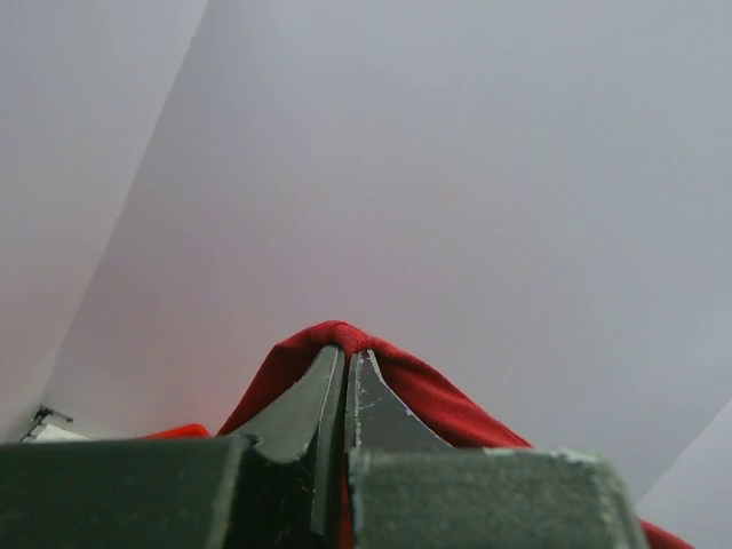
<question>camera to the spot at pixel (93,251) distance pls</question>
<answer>68.1 centimetres</answer>
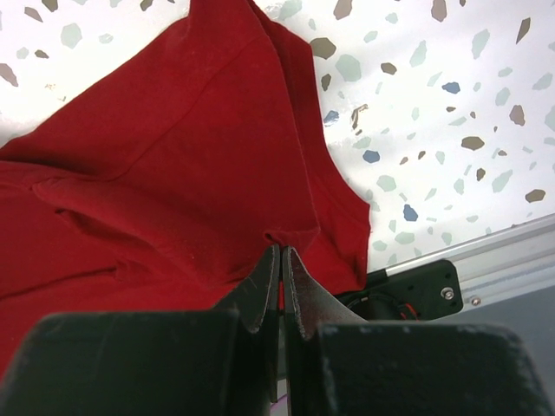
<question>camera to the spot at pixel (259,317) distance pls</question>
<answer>7.4 centimetres</answer>
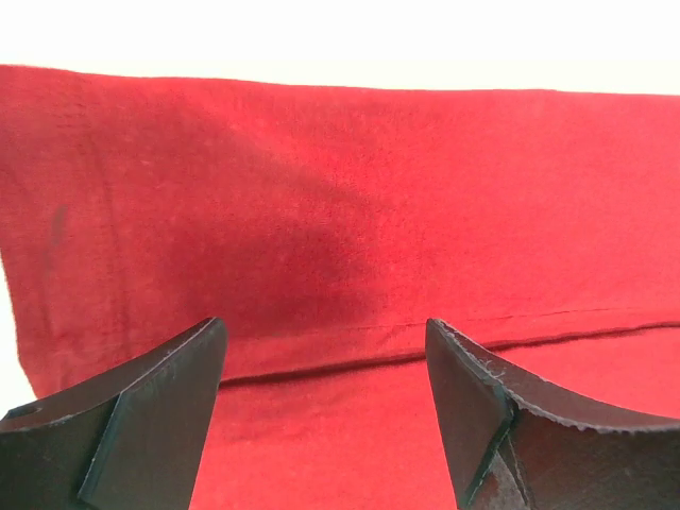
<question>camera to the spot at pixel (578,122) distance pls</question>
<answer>19.6 centimetres</answer>
